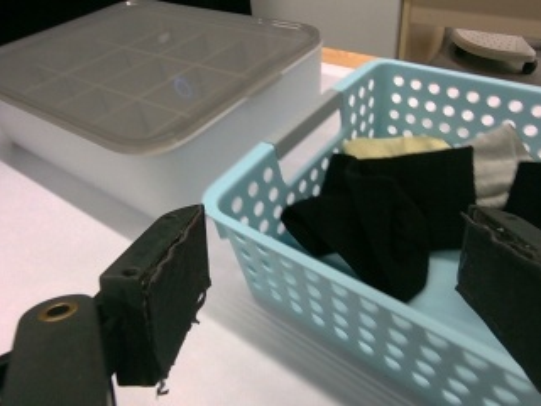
1. What's the distance to the box @ (x=139, y=109) from the camera position, in m?
0.336 m
2. What's the distance to the point at (x=301, y=139) from the camera position, in m?
0.247 m
3. What's the distance to the folded black sock @ (x=384, y=224) from the camera position, in m?
0.219 m
4. What's the distance to the point at (x=411, y=44) from the camera position, in m?
1.452 m
5. What's the distance to the point at (x=374, y=98) from the camera position, in m?
0.306 m
6. What's the distance to the point at (x=266, y=153) from the camera position, in m?
0.223 m
7. From where this photo was taken, how far away is the point at (x=168, y=188), in m?
0.269 m
8. Camera-to-point at (x=161, y=181) range, in m?
0.264 m
